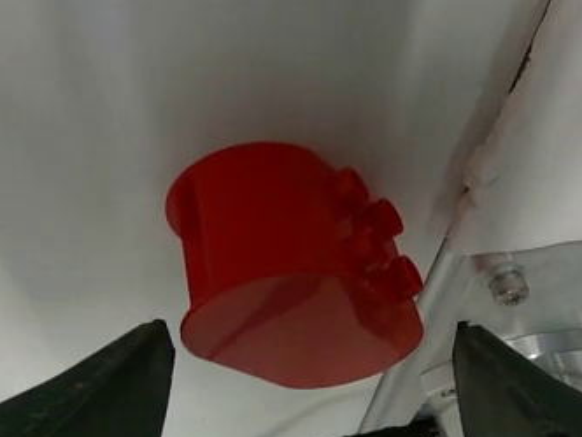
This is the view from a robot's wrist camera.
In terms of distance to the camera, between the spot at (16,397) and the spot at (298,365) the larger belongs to the spot at (298,365).
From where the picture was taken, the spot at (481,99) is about 5.6 inches away.
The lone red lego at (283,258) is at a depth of 4.9 inches.
